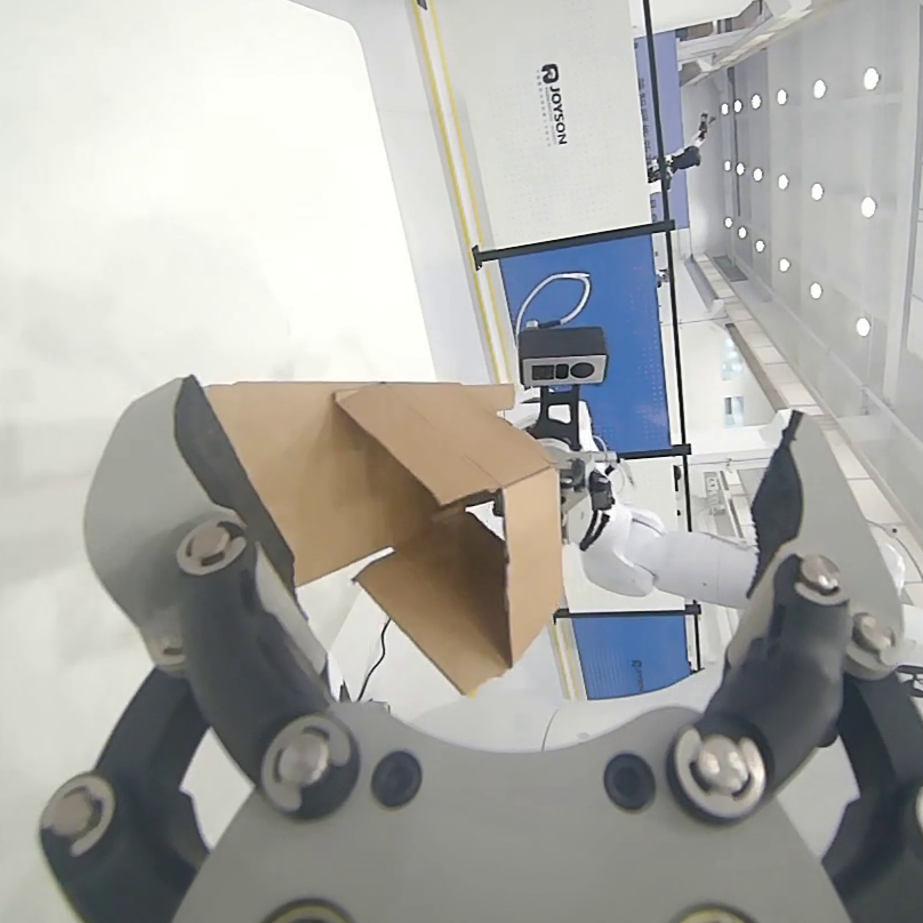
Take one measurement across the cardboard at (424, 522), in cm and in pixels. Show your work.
True size ≈ 16.1 cm
Edge pixels: (356, 383), (498, 673)
Apparent size = √((498 − 356)² + (673 − 383)²) = 323 px
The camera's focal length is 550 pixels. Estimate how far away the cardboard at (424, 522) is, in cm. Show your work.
Depth = focal length × true size / apparent size = 550 × 16.1 / 323 = 27.4 cm
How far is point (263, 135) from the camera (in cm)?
49.4
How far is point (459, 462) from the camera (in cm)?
25.9
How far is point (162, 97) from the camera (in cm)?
37.8
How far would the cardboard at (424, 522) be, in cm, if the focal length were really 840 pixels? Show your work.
Depth = focal length × true size / apparent size = 840 × 16.1 / 323 = 41.9 cm
